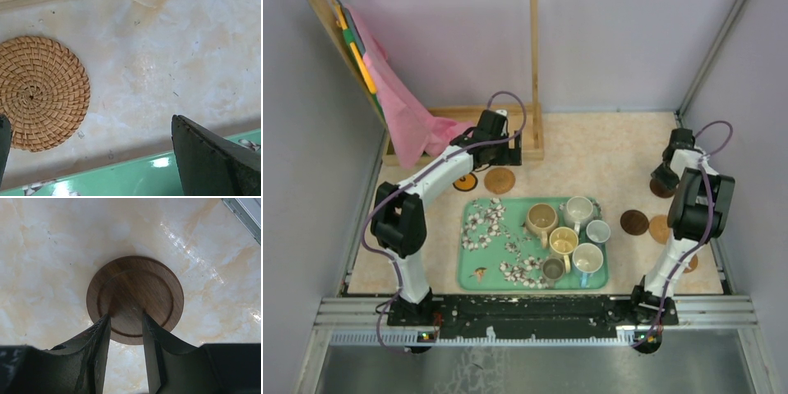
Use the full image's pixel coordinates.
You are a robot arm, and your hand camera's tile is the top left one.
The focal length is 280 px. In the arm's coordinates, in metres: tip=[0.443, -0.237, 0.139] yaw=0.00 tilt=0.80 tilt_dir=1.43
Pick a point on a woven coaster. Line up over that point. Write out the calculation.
Woven coaster: at (31, 93)
Spot straight below the gripper: (76, 99)
Offset right in the image ≈ -0.042 m
Offset up in the image ≈ 0.006 m
Image right, in the arm's axes = (cos(yaw), sin(yaw)) = (cos(0.00), sin(0.00)) = (1.000, 0.000)
Image up, in the arm's axes = (-sin(yaw), cos(yaw)) = (0.000, 1.000)
Move = offset right × image right + offset up × image up = -0.042 × (1.000, 0.000) + 0.006 × (0.000, 1.000) = (-0.042, 0.006) m
Goal = tip + move = (0.443, -0.237) + (-0.042, 0.006) = (0.401, -0.231) m
Length of the move = √((-0.042)² + 0.006²) = 0.042 m
Lined up to begin with (within 0.02 m)? 0.042 ≥ 0.02, so no
